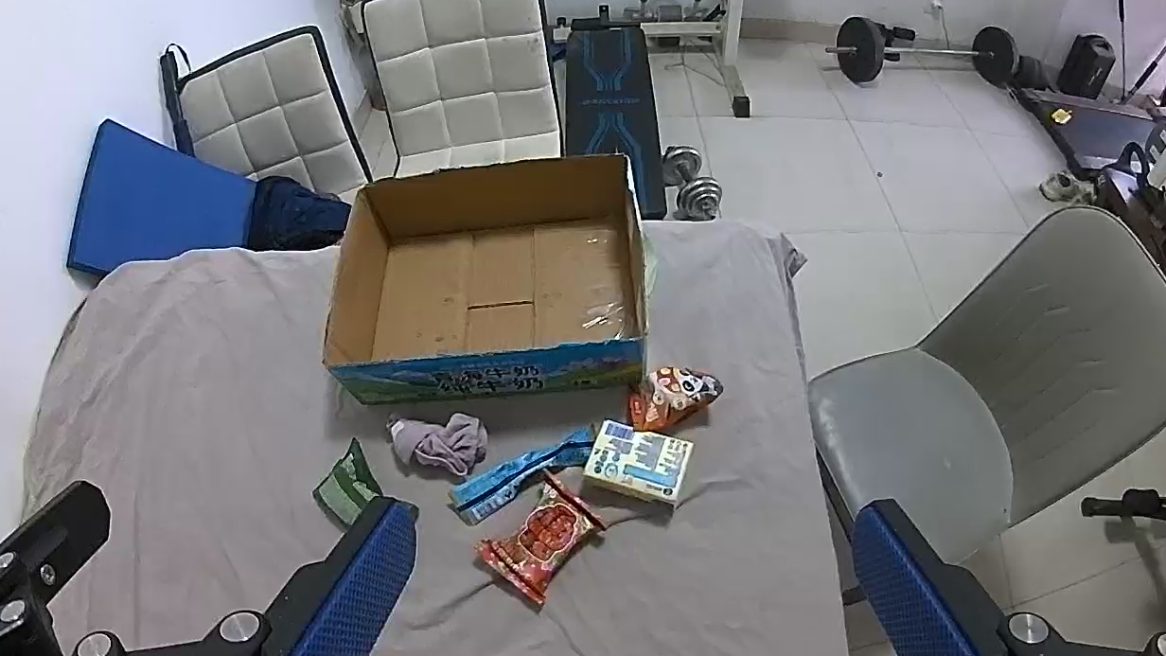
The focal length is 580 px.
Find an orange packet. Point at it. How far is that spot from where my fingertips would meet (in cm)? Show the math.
Where the fingertips would meet: pixel (635, 504), depth: about 12.9 cm
Orange packet: pixel (672, 397), depth: about 61.0 cm
Forward = object depth - fingertip depth = 61.0 - 12.9 = 48.1 cm
Right of the fingertips: about 4.3 cm
Down from the fingertips: about 2.0 cm
Total distance = sqrt(forward^2 + right^2 + down^2) = sqrt(48.1^2 + 4.3^2 + 2.0^2) = 48.3 cm
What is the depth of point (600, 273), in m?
0.696
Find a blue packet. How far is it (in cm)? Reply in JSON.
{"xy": [523, 468], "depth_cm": 57.4}
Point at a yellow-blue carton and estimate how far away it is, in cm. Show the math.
Position in the image: (639, 460)
Opposite edges: (589, 450), (683, 476)
Apparent size = sqrt((683 - 589)^2 + (476 - 450)^2) = 98 px
Real size: about 9.6 cm
Distance = focal length * real size / apparent size = 580 * 9.6 / 98 = 56.8 cm
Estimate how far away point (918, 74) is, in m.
2.738
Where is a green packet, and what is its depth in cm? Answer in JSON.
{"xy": [344, 484], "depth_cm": 54.6}
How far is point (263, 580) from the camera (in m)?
0.501
